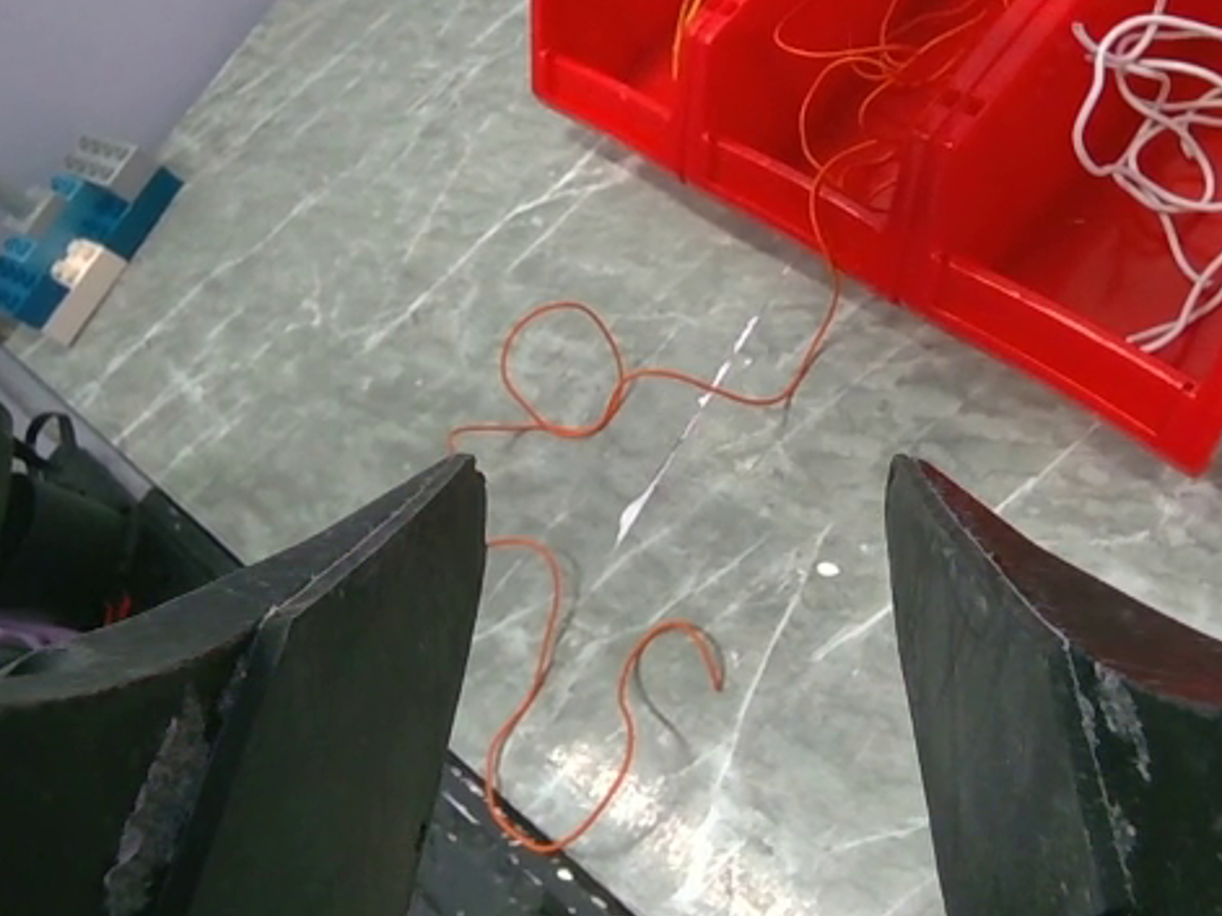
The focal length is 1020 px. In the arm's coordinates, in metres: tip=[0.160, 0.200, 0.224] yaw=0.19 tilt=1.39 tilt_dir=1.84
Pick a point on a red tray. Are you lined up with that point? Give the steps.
Red tray: at (979, 221)
Spot straight below the gripper: (994, 714)
Gap right in the picture ≈ 0.022 m
Gap up in the picture ≈ 0.162 m
Picture right, in the arm's axes = (cos(yaw), sin(yaw)) = (cos(0.19), sin(0.19)) = (0.982, 0.189)
Picture up, in the arm's axes = (-sin(yaw), cos(yaw)) = (-0.189, 0.982)
Move = gap right × picture right + gap up × picture up = 0.022 × (0.982, 0.189) + 0.162 × (-0.189, 0.982) = (-0.009, 0.163) m
New position = tip + move = (0.160, 0.200) + (-0.009, 0.163) = (0.151, 0.363) m
Length of the move = √((-0.009)² + 0.163²) = 0.163 m
Lined up (within 0.02 m)? 0.163 ≥ 0.02, so no
